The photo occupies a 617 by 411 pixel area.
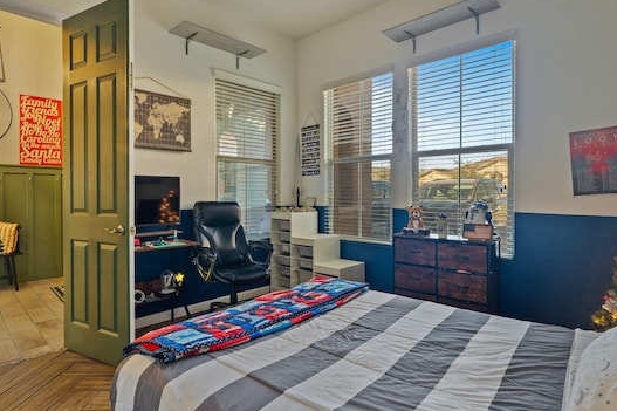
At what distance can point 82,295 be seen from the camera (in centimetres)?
273

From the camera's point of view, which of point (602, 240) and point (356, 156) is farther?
point (356, 156)

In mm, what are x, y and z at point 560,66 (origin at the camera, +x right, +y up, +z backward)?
(1974, 1096, -2841)

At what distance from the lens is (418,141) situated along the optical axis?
3681mm

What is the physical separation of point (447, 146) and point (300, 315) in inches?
97.3

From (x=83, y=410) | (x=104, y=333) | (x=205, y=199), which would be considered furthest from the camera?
(x=205, y=199)

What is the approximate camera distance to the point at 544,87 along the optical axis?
2.92 metres

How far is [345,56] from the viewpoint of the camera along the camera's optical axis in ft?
13.8

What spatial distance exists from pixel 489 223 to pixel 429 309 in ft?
4.72

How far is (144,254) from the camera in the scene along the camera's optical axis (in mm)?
3323

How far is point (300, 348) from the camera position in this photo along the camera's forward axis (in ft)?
4.67

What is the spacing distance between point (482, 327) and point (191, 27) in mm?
3344

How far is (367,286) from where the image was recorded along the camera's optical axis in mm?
2289

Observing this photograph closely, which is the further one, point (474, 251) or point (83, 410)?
point (474, 251)

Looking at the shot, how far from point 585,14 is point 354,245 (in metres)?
2.86

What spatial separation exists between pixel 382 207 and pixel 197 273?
6.83ft

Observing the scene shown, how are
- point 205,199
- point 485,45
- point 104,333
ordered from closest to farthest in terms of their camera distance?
point 104,333 → point 485,45 → point 205,199

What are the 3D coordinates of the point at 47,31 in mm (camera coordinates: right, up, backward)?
(-3579, 2393, -4794)

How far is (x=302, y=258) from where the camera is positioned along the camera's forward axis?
412 cm

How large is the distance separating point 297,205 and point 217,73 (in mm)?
1870

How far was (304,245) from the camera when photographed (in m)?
4.04

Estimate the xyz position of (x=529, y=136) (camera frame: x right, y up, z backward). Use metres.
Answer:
(1.83, 0.57, -3.00)

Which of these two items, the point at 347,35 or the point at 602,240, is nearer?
the point at 602,240
